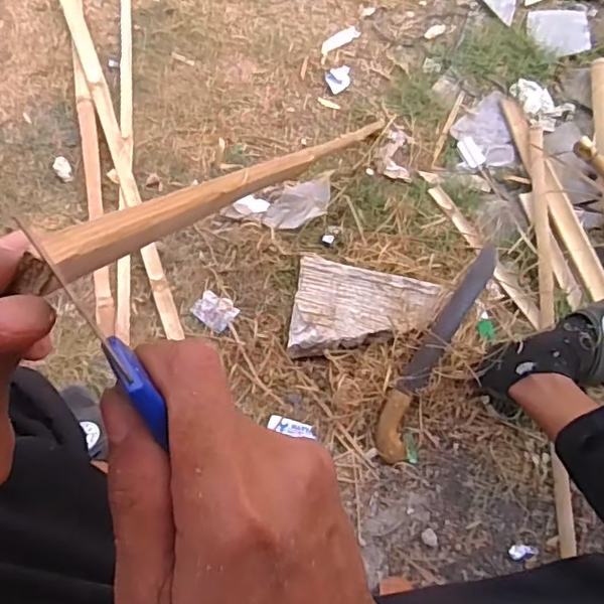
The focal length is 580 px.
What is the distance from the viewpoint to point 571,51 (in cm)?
103.9

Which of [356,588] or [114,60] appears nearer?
[356,588]

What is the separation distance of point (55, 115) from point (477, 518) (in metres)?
0.930

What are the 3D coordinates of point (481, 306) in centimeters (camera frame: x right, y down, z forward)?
(26.4, 0.7, 84.8)

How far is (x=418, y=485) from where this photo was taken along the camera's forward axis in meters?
0.781

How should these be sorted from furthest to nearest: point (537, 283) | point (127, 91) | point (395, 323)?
1. point (127, 91)
2. point (537, 283)
3. point (395, 323)

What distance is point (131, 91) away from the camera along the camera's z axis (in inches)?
39.65

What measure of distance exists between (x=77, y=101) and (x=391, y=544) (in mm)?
868

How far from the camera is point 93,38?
103.8cm

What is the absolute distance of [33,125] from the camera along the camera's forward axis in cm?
100.0

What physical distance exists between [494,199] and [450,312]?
0.842 ft

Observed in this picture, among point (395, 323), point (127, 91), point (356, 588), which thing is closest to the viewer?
point (356, 588)

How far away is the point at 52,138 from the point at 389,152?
574 millimetres

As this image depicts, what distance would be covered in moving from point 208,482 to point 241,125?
0.919 meters

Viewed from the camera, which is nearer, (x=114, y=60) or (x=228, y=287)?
(x=228, y=287)

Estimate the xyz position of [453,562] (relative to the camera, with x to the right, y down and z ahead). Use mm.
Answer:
(197, 338, 751)

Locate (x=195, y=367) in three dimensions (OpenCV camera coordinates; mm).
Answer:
(-28, 17, 151)

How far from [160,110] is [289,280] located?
388mm

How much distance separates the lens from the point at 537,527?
2.481 feet

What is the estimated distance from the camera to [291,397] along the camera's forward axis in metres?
0.817

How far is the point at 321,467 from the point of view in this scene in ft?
0.550

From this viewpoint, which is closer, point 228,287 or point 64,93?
point 228,287

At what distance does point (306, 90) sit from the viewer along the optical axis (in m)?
1.020
